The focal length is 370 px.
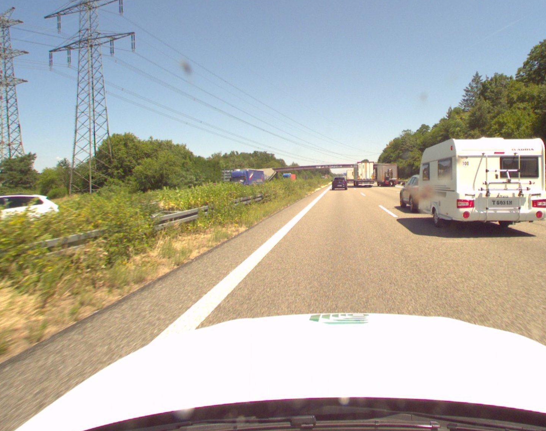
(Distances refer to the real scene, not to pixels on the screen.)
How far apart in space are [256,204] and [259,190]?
204cm

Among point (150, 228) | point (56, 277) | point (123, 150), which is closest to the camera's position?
point (56, 277)

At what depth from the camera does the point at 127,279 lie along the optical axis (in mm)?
5948

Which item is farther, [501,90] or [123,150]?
[123,150]

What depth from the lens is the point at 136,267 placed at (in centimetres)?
630

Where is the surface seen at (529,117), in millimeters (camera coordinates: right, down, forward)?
(25710, -9606, 32319)

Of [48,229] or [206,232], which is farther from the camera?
[206,232]

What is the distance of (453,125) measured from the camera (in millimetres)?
64127

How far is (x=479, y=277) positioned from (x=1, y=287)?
20.3ft

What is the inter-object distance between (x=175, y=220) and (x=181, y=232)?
0.36 m

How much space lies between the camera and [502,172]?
23.8ft

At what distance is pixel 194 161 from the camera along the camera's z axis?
8142cm

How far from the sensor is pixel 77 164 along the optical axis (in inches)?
3043

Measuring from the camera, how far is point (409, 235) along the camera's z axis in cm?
911

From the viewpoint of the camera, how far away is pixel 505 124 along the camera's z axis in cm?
3338

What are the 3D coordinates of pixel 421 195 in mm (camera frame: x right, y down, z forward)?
(5821, -763, 13513)

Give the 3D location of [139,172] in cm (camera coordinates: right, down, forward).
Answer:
(-2208, -752, 6709)

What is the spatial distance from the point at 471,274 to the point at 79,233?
5.91m

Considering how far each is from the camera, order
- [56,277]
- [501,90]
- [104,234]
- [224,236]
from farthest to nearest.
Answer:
[501,90], [224,236], [104,234], [56,277]

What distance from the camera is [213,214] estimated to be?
11551mm

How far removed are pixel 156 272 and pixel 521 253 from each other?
21.7 feet

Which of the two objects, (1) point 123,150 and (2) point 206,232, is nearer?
(2) point 206,232

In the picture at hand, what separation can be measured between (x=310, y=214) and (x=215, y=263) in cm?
886
